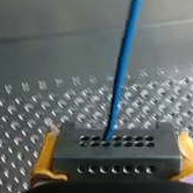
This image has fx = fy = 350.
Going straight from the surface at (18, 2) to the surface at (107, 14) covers 9.9 cm.
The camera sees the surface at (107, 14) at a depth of 39.3 cm.
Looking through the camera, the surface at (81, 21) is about 39.5 cm away.
